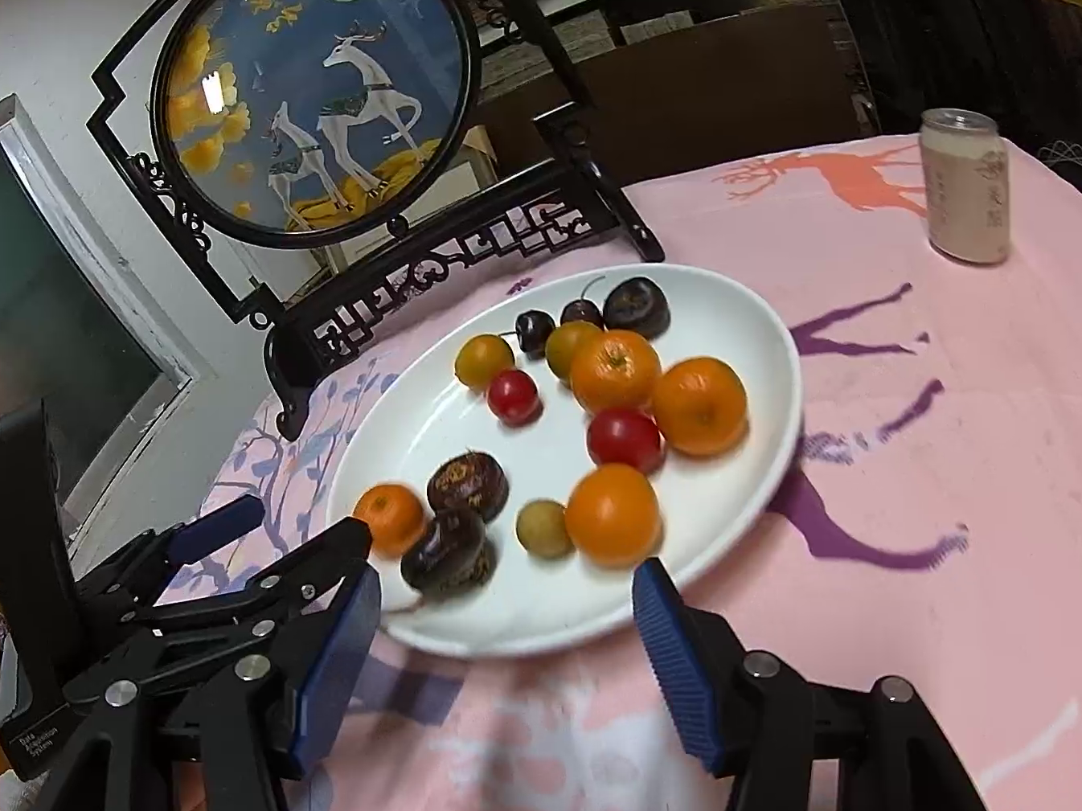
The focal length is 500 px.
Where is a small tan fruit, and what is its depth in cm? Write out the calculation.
Pixel: (543, 530)
Edge pixels: (535, 500), (549, 560)
Span in the image = √((549 − 535)² + (560 − 500)²) = 62 px
Real span ≈ 2.6 cm
Distance from the camera = focal length × real span ÷ span in the image = 500 × 2.6 ÷ 62 = 21.0 cm
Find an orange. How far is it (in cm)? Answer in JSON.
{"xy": [391, 518], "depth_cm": 23.7}
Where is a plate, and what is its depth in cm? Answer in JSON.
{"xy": [558, 602], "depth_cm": 19.0}
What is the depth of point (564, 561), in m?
0.203
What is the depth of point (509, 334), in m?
0.336
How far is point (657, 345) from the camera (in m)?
0.271
